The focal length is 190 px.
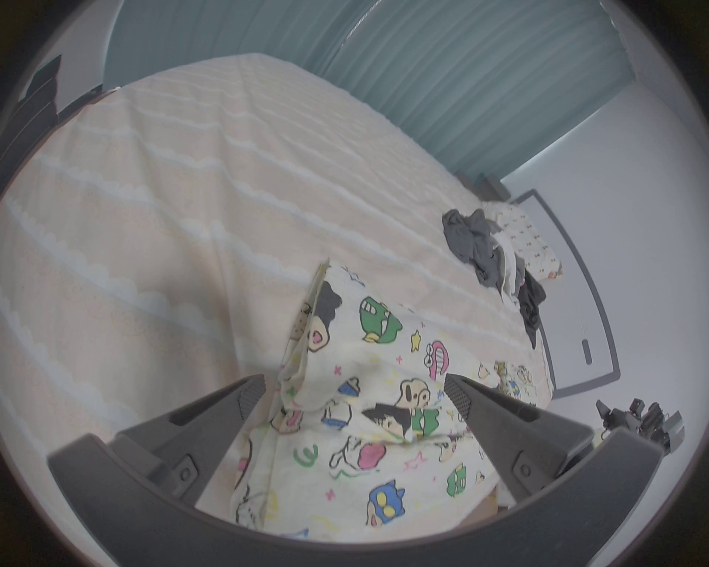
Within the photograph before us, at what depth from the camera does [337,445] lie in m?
0.106

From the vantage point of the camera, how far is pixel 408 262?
0.281 metres

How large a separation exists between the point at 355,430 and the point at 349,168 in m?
0.368

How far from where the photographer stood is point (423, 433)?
0.148m

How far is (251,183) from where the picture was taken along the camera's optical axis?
0.179m

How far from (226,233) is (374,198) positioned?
0.243 meters

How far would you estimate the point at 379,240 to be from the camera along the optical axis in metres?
0.263

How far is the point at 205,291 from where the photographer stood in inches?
4.54

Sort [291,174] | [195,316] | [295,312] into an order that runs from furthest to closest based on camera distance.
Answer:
[291,174] > [295,312] > [195,316]

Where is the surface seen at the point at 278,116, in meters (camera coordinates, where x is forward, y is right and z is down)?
(0.270, -0.140, -0.310)

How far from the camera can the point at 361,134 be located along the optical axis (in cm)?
45.1

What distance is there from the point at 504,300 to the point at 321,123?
0.720m

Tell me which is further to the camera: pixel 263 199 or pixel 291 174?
pixel 291 174

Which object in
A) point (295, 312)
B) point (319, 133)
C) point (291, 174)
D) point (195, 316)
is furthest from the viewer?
point (319, 133)

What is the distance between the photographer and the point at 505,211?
3.587 ft

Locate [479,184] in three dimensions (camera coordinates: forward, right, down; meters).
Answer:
(1.480, 1.181, -0.934)

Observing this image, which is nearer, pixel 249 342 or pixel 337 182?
pixel 249 342

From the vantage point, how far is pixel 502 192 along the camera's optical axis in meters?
1.319

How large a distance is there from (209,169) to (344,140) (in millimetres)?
320

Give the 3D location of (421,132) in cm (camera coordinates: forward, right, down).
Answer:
(108.3, 47.5, -106.0)

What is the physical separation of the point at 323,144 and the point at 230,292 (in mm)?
323

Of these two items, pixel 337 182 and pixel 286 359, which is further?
pixel 337 182

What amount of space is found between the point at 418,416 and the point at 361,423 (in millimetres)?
70
